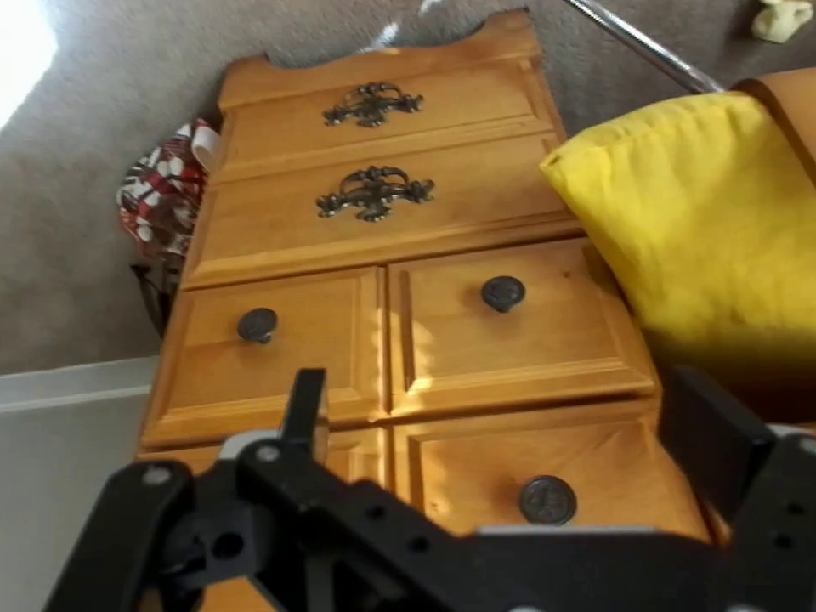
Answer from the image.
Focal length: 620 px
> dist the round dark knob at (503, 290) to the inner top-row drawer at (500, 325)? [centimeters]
2.6 cm
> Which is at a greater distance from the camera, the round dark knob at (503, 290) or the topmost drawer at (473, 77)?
the topmost drawer
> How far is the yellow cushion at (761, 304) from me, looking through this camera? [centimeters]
41.0 cm
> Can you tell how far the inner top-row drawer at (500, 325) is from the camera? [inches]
17.6 in
